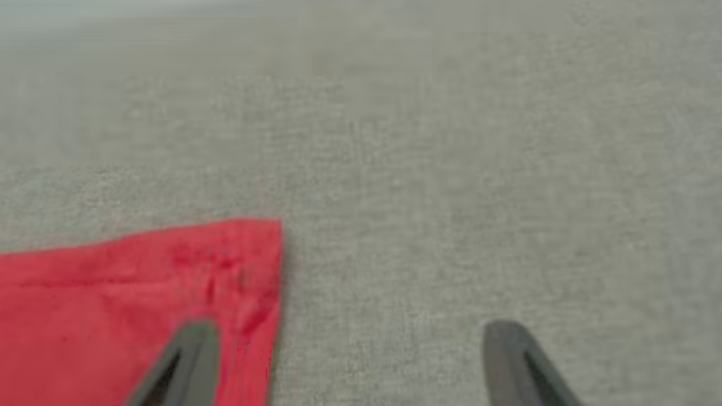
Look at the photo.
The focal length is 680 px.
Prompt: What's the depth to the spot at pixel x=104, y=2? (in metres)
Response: 0.526 m.

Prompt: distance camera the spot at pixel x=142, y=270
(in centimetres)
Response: 19.9 cm.

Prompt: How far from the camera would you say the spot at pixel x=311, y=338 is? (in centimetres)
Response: 17.7 cm.

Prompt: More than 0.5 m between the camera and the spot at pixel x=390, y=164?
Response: No.

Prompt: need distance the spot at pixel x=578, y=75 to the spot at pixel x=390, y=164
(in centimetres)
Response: 7.9 cm.

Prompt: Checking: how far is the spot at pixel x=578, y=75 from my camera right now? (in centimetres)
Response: 25.2 cm.

